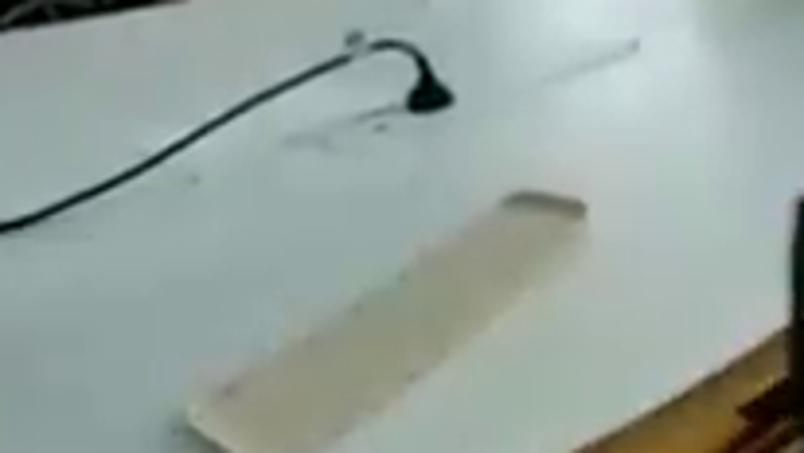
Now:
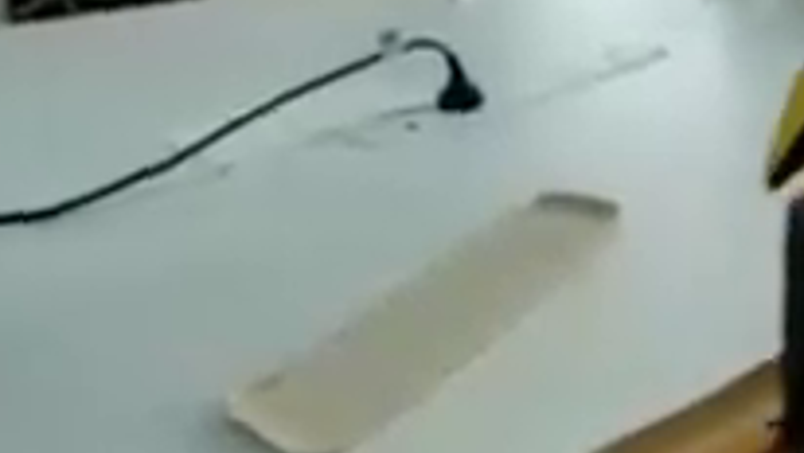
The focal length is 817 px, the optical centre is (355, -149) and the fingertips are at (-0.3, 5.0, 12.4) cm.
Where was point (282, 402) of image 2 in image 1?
[239, 411]
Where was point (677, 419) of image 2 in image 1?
[644, 425]
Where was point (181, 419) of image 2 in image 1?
[153, 426]
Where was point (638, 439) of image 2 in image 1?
[602, 447]
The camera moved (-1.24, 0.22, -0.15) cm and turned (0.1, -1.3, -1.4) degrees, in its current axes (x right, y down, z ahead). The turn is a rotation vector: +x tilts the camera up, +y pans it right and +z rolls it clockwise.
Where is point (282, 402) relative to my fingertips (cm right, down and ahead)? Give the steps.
Same point in image 1: (239, 411)
Lens distortion: too large to triangulate
Depth by eye ≈ 27.4 cm
Right of the camera ≈ -3.0 cm
Down from the camera ≈ 22.2 cm
From the fingertips = (right, down, depth) − fingertips = (-3.0, 22.2, 27.4) − (-0.3, 5.0, 12.4) = (-2.7, 17.2, 15.0) cm
Is that point where the fingertips would close? no
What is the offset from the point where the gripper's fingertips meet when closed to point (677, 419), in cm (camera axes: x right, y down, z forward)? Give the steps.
Same point in image 1: (644, 425)
Lens distortion: too large to triangulate
Depth by eye ≈ 21.7 cm
Right of the camera ≈ 11.2 cm
Down from the camera ≈ 19.8 cm
From the fingertips = (right, down, depth) − fingertips = (11.2, 19.8, 21.7) − (-0.3, 5.0, 12.4) = (11.5, 14.8, 9.3) cm
Is that point where the fingertips would close? no
